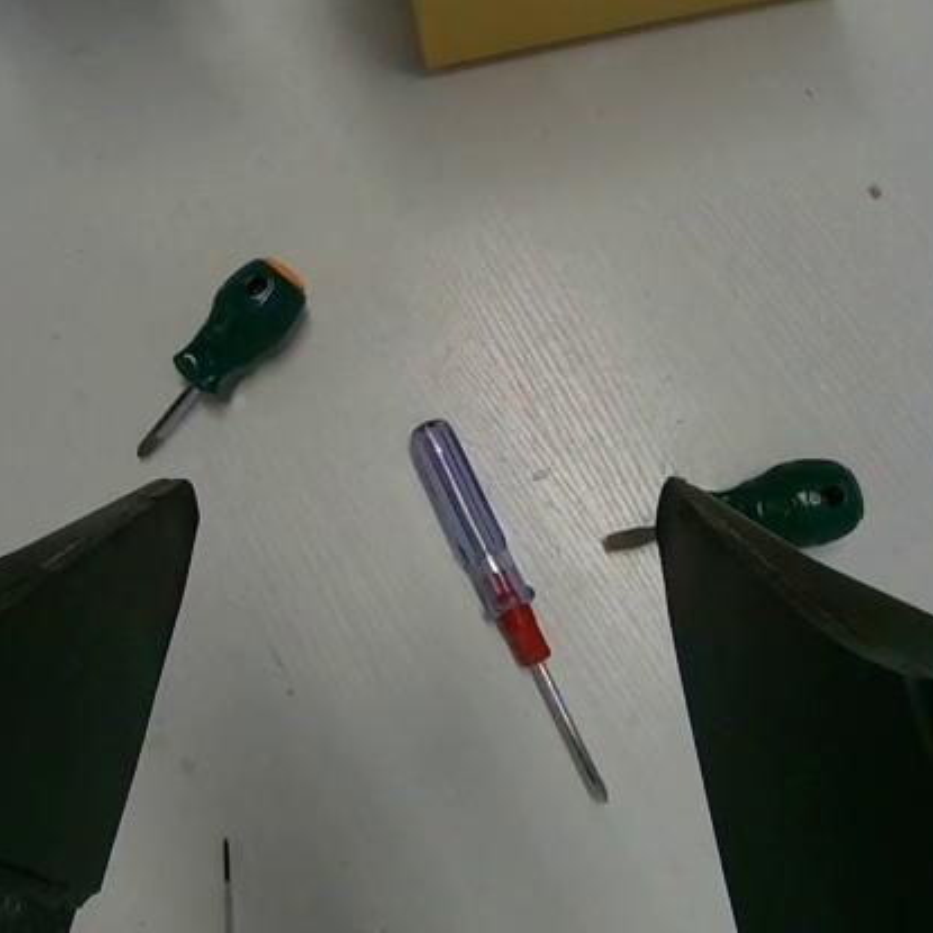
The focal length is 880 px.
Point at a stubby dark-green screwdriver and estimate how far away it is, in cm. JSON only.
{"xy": [259, 309], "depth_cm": 35.5}
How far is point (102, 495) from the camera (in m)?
0.369
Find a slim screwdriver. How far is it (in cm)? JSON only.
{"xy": [448, 477], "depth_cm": 35.6}
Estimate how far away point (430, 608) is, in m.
0.355
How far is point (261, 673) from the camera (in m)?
0.351
